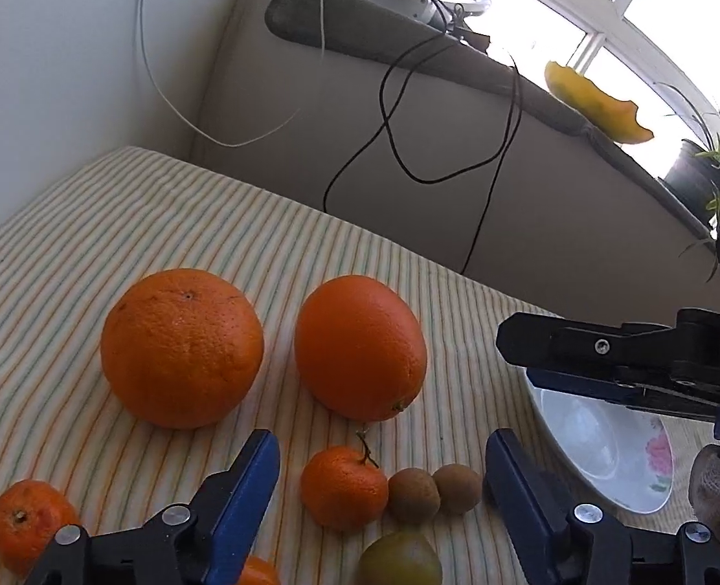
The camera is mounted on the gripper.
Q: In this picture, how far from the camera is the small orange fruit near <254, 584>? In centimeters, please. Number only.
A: 10.5
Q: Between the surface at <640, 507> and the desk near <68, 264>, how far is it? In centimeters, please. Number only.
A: 39.2
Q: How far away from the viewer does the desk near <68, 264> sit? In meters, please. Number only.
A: 0.193
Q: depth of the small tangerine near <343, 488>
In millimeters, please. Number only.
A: 139
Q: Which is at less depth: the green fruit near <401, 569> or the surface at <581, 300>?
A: green fruit near <401, 569>
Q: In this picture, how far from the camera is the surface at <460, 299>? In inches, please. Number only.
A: 12.8
